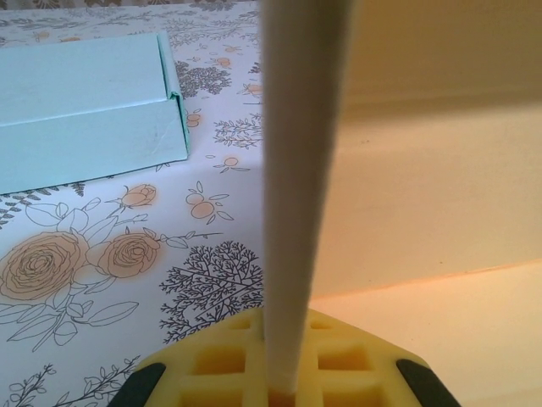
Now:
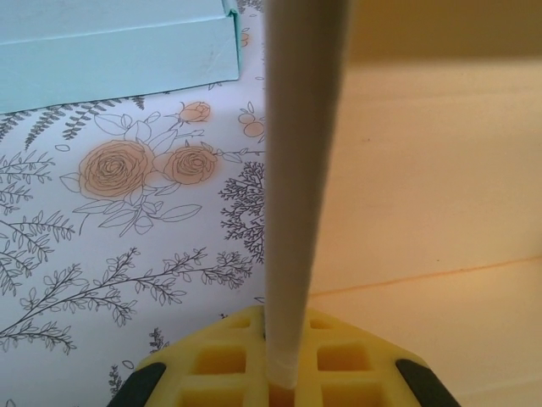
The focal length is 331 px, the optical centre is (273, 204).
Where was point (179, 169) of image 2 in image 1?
[115, 260]
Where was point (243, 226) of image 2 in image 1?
[186, 325]
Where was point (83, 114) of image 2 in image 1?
[13, 206]
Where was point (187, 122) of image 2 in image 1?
[130, 207]
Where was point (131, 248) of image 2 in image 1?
[45, 365]
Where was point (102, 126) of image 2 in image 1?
[33, 217]
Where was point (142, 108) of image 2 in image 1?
[82, 194]
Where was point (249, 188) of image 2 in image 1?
[195, 277]
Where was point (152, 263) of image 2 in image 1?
[69, 384]
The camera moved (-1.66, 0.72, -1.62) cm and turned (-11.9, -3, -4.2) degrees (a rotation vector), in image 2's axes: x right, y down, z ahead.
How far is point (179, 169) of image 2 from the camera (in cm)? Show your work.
Same point in image 1: (115, 260)
Lens distortion: small
Corrected for the turn = (115, 260) rotated by (11.9, 3, 4.2) degrees = (136, 180)
Disparity in x = 136 - 179 = -43 px
Pixels from centre = 136 - 273 = -137 px
Depth = (focal length * move right - pixels from centre * move ahead) / disparity = (331 * (-1.66) - (-137) * (-1.62)) / (-43) = (-549.46 - 221.94) / (-43) = -771.4 / (-43) = 17.9 cm
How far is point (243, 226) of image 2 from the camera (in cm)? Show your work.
Same point in image 1: (186, 325)
Lens distortion: small
Corrected for the turn = (186, 325) rotated by (11.9, 3, 4.2) degrees = (202, 245)
Disparity in x = 202 - 243 = -41 px
Pixels from centre = 202 - 273 = -71 px
Depth = (focal length * move right - pixels from centre * move ahead) / disparity = (331 * (-1.66) - (-71) * (-1.62)) / (-41) = (-549.46 - 115.02) / (-41) = -664.48 / (-41) = 16.2 cm
